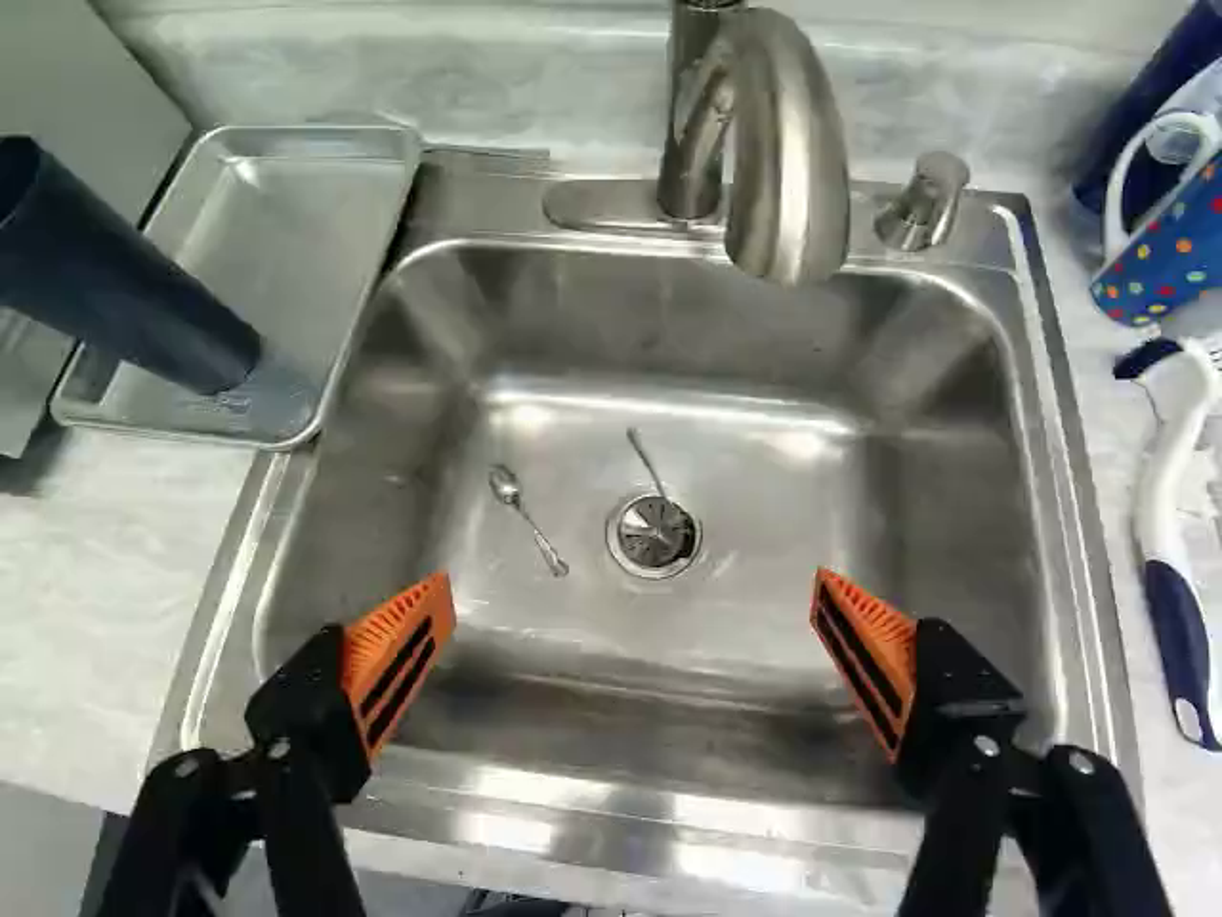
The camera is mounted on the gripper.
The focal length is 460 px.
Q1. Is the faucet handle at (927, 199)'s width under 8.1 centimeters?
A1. Yes.

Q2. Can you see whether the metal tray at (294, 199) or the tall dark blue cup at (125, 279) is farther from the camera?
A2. The metal tray.

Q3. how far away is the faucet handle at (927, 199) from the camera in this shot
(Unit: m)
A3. 0.359 meters.

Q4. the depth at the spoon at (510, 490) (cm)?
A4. 54.7 centimeters.

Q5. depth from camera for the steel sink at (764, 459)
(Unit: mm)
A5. 557 millimeters.

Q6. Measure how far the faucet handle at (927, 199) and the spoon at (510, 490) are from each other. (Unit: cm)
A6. 48.3 centimeters.

